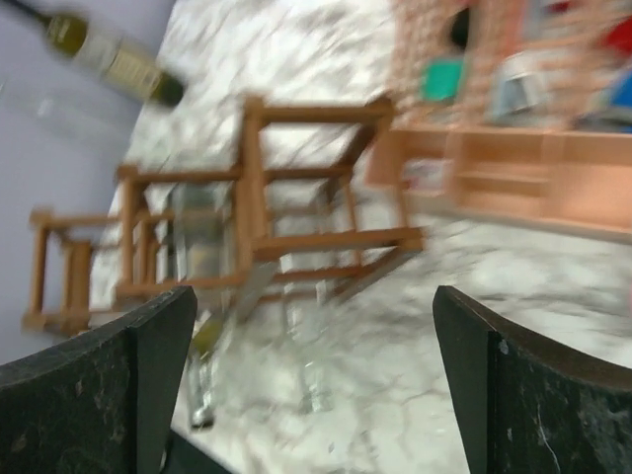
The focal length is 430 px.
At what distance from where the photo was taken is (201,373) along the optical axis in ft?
1.66

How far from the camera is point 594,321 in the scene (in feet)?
1.20

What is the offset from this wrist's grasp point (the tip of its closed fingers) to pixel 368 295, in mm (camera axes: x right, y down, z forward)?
(61, 48, 345)

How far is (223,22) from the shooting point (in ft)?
2.45

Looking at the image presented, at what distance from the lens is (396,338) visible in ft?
1.53

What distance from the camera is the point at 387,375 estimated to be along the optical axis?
0.46 m

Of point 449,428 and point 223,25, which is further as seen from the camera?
point 223,25

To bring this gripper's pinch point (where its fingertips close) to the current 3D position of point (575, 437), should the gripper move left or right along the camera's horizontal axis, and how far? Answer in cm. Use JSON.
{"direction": "right", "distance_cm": 3.9}

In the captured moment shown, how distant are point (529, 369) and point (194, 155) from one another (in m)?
0.70

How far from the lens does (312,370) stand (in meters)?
0.52

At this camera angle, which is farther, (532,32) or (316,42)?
(316,42)

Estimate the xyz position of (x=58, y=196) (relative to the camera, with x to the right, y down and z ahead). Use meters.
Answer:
(-0.468, -0.075, 0.792)

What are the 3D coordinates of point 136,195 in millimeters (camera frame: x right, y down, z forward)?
(-163, -38, 396)

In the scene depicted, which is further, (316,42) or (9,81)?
(9,81)

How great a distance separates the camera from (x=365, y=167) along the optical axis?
432mm

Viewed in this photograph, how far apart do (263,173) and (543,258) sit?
27.6cm

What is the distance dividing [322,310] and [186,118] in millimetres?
439

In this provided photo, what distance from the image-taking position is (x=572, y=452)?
6.4cm

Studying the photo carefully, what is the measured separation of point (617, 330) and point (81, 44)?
0.74m

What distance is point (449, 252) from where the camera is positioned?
1.478ft

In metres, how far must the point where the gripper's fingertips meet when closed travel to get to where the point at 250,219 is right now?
0.17

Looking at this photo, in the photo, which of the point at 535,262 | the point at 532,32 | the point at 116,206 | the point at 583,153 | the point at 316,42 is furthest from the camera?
the point at 116,206

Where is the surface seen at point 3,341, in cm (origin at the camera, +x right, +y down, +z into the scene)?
(-55.4, 18.5, 77.1)

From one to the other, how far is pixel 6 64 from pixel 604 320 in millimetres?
884

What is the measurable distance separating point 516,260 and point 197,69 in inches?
24.42

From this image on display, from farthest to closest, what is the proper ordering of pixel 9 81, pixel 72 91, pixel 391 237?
1. pixel 72 91
2. pixel 9 81
3. pixel 391 237

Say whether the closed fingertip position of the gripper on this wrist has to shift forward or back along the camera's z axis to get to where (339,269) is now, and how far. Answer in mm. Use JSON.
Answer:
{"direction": "forward", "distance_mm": 249}
